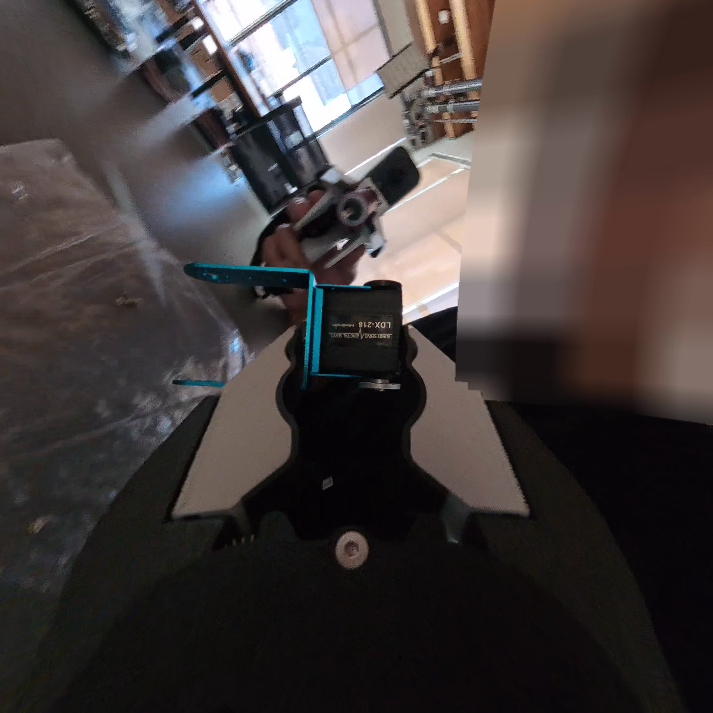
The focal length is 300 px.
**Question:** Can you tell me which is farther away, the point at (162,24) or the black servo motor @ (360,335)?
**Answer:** the point at (162,24)

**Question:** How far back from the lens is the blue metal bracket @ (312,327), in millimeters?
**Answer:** 136 millimeters

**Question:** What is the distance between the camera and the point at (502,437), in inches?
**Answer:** 3.1 inches

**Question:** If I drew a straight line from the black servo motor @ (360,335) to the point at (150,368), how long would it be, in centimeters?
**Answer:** 11.5 centimeters

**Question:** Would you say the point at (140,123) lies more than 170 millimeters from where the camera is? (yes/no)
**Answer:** yes

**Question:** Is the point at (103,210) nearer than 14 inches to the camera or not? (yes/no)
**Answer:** yes

